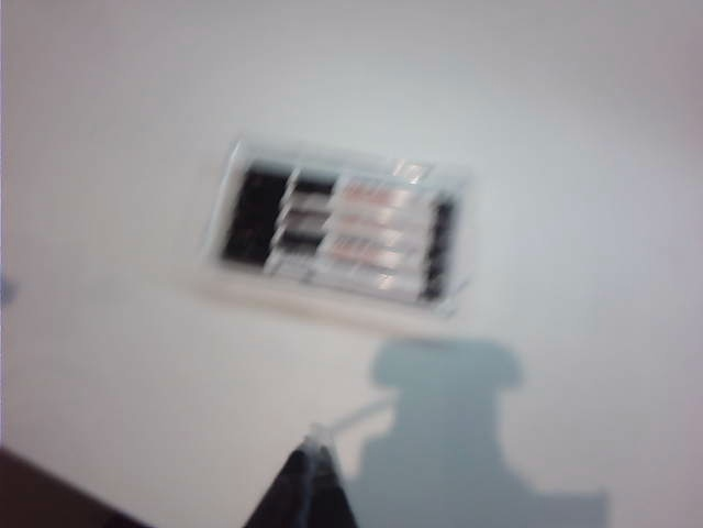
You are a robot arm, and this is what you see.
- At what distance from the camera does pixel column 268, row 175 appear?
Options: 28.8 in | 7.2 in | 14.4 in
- 14.4 in
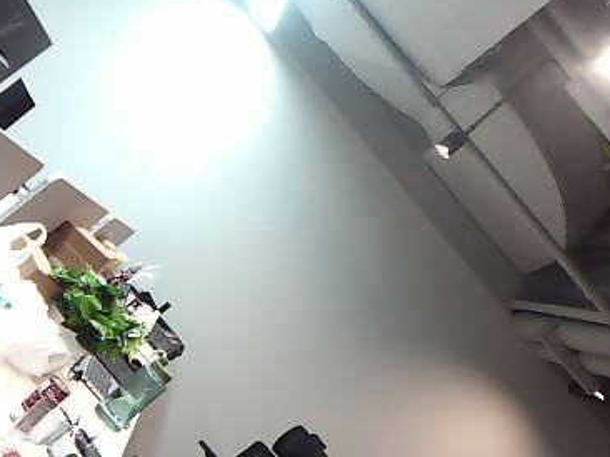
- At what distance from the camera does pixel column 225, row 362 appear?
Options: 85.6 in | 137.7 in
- 137.7 in
